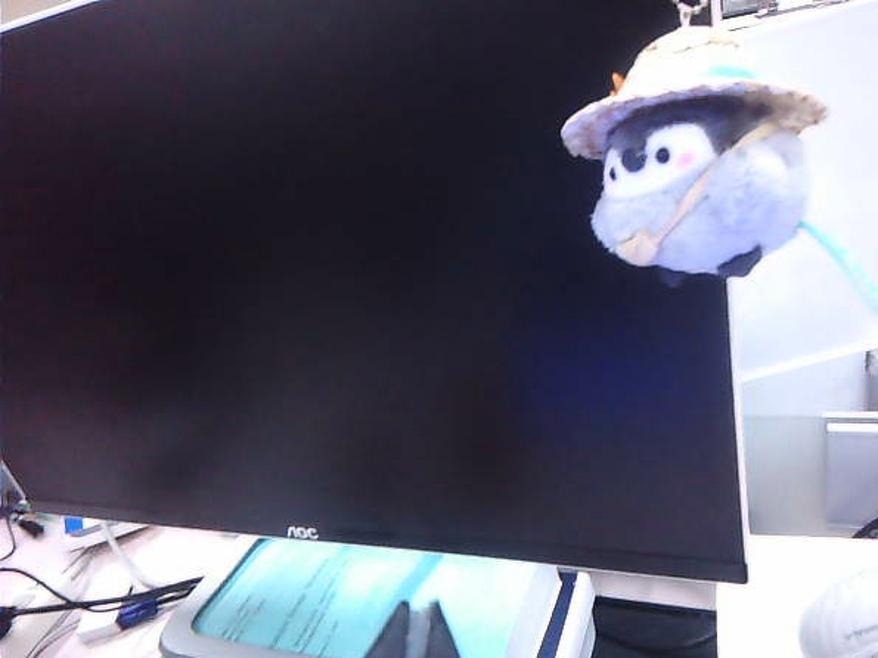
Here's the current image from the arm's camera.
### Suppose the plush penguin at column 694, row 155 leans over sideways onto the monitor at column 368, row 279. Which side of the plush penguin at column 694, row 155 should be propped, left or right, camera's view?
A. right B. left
B. left

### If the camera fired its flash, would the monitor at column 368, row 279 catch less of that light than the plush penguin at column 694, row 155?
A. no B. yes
B. yes

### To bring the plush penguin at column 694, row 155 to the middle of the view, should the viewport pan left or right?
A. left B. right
B. right

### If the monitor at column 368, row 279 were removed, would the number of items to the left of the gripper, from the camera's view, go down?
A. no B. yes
B. yes

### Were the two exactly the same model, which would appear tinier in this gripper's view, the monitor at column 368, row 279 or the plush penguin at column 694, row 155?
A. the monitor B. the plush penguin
A. the monitor

